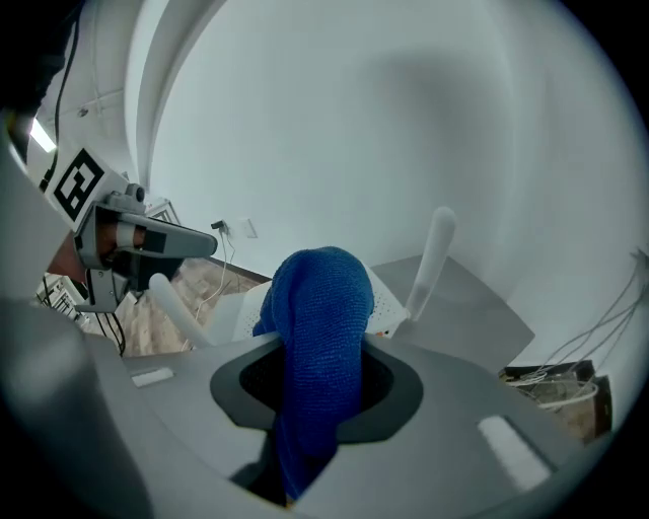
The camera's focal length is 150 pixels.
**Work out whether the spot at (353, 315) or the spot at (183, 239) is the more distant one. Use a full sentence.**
For the spot at (353, 315) versus the spot at (183, 239), the deeper object is the spot at (183, 239).

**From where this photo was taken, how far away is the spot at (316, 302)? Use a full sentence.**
The spot at (316, 302) appears at a camera distance of 8.3 centimetres.

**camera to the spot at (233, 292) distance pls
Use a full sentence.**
The picture puts the spot at (233, 292) at a depth of 83.2 centimetres.

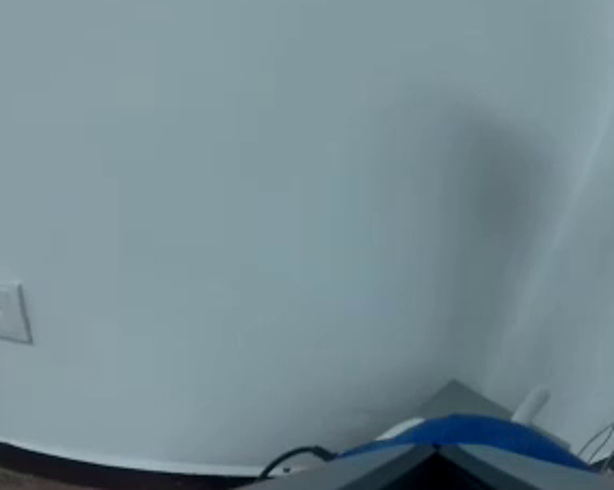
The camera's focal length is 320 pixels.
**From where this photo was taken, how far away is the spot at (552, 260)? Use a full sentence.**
The spot at (552, 260) appears at a camera distance of 45.3 centimetres.

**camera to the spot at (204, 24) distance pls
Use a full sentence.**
The picture puts the spot at (204, 24) at a depth of 35.0 centimetres.

